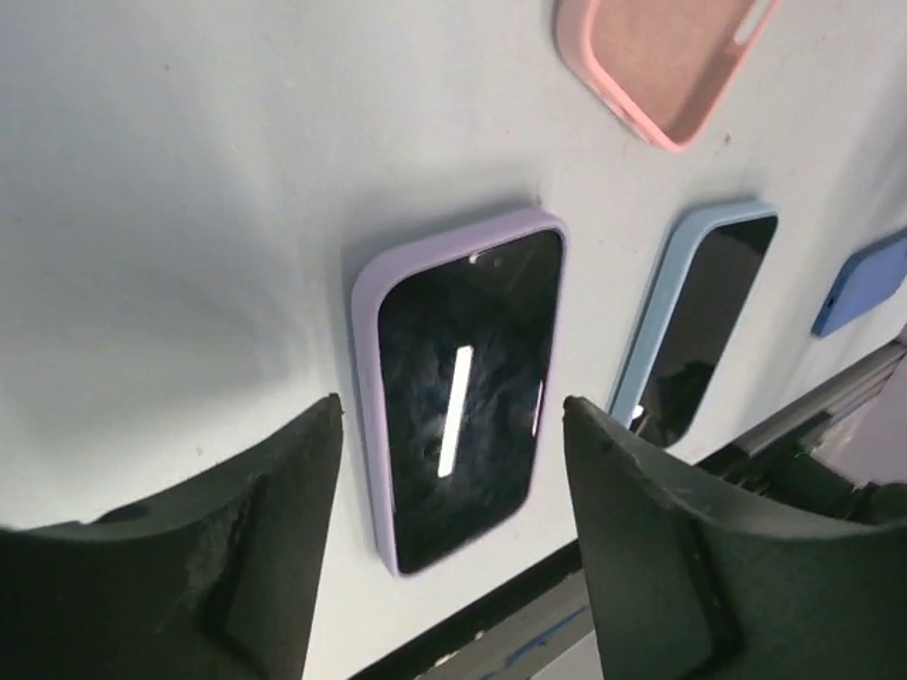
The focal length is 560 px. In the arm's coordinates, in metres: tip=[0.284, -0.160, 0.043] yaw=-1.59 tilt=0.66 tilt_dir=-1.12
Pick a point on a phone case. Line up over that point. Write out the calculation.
Phone case: pixel (659, 60)
Where the gripper would land: (409, 370)
Gap right in the image ≈ 0.100 m
Gap up in the image ≈ 0.075 m
Image right, in the arm's axes = (cos(yaw), sin(yaw)) = (cos(-1.59), sin(-1.59)) = (-0.019, -1.000)
Image up, in the arm's axes = (-sin(yaw), cos(yaw)) = (1.000, -0.019)
Move = gap right × image right + gap up × image up = 0.100 × (-0.019, -1.000) + 0.075 × (1.000, -0.019) = (0.073, -0.101) m
Goal = tip + move = (0.284, -0.160) + (0.073, -0.101) = (0.357, -0.261) m
Length of the move = √(0.073² + (-0.101)²) = 0.125 m
Lined up before moving (within 0.02 m)? 0.125 ≥ 0.02, so no
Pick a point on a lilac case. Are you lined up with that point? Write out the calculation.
Lilac case: pixel (394, 265)
Where the gripper would land: (409, 370)
Gap right in the image ≈ -0.001 m
Gap up in the image ≈ 0.033 m
Image right, in the arm's axes = (cos(yaw), sin(yaw)) = (cos(-1.59), sin(-1.59)) = (-0.019, -1.000)
Image up, in the arm's axes = (-sin(yaw), cos(yaw)) = (1.000, -0.019)
Move = gap right × image right + gap up × image up = -0.001 × (-0.019, -1.000) + 0.033 × (1.000, -0.019) = (0.033, 0.000) m
Goal = tip + move = (0.284, -0.160) + (0.033, 0.000) = (0.317, -0.160) m
Length of the move = √(0.033² + 0.000²) = 0.033 m
Lined up (within 0.02 m)? 0.033 ≥ 0.02, so no
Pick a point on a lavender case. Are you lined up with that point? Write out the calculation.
Lavender case: pixel (455, 308)
Where the gripper would land: (409, 370)
Gap right in the image ≈ 0.017 m
Gap up in the image ≈ 0.015 m
Image right, in the arm's axes = (cos(yaw), sin(yaw)) = (cos(-1.59), sin(-1.59)) = (-0.019, -1.000)
Image up, in the arm's axes = (-sin(yaw), cos(yaw)) = (1.000, -0.019)
Move = gap right × image right + gap up × image up = 0.017 × (-0.019, -1.000) + 0.015 × (1.000, -0.019) = (0.015, -0.017) m
Goal = tip + move = (0.284, -0.160) + (0.015, -0.017) = (0.299, -0.177) m
Length of the move = √(0.015² + (-0.017)²) = 0.023 m
Lined up (within 0.02 m)? 0.023 ≥ 0.02, so no
